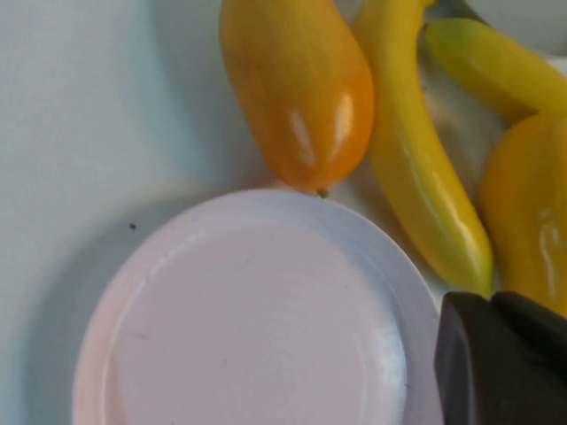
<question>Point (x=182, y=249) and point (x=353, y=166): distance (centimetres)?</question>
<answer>9.4</answer>
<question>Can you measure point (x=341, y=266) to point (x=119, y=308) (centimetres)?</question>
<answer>11.7</answer>
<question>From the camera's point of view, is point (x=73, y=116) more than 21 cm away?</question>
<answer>yes</answer>
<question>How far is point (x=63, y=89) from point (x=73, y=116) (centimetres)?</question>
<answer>1.4</answer>
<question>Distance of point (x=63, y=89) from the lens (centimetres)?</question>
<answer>26.5</answer>
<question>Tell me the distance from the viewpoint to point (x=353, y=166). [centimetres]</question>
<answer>26.8</answer>
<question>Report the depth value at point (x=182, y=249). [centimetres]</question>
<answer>26.2</answer>
